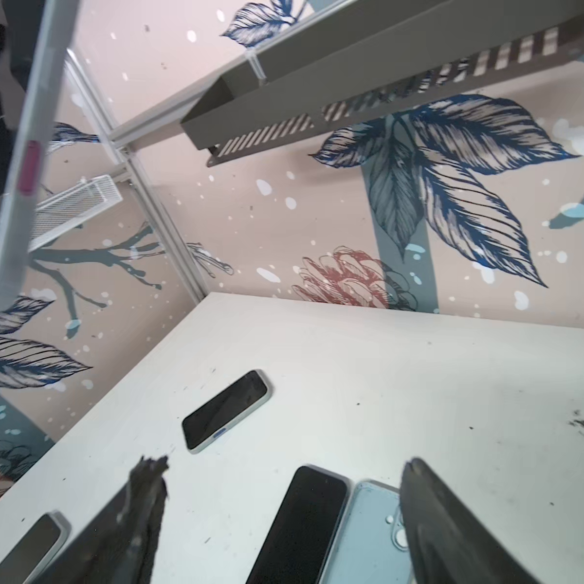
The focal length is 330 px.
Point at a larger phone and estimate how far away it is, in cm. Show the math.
Location: (293, 552)
Edge pixels: (273, 521), (330, 546)
Span in pixels = √((330 − 273)² + (546 − 521)²) = 62 px
True span ≈ 6.9 cm
Distance from the camera = focal length × true span ÷ span in pixels = 330 × 6.9 ÷ 62 = 36.7 cm
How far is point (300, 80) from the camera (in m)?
0.294
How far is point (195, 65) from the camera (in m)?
0.556
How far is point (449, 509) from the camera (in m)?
0.072
